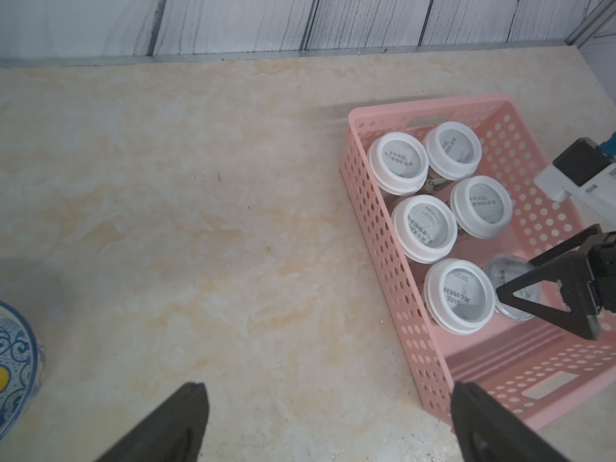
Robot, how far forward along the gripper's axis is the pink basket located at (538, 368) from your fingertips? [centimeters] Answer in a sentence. The remaining forward travel before the fingers are even with the pink basket located at (538, 368) is 14.5 centimeters.
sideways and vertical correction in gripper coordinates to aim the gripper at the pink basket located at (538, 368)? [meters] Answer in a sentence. In the gripper frame, pointing the fingers straight at the pink basket located at (538, 368) calls for a shift of 0.253 meters to the right and 0.175 meters down.
